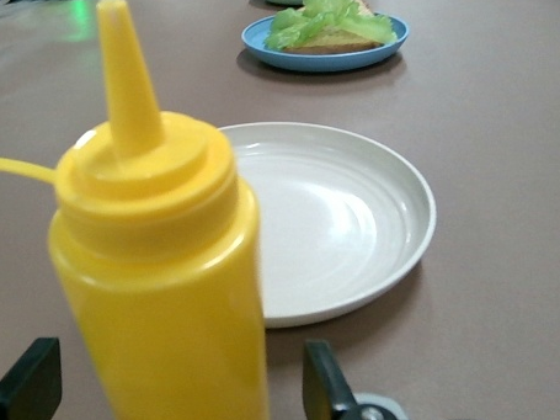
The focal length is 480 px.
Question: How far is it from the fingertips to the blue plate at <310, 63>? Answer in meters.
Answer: About 0.410 meters

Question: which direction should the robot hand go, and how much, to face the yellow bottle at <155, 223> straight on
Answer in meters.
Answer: Left by 0.001 meters and up by 0.061 meters

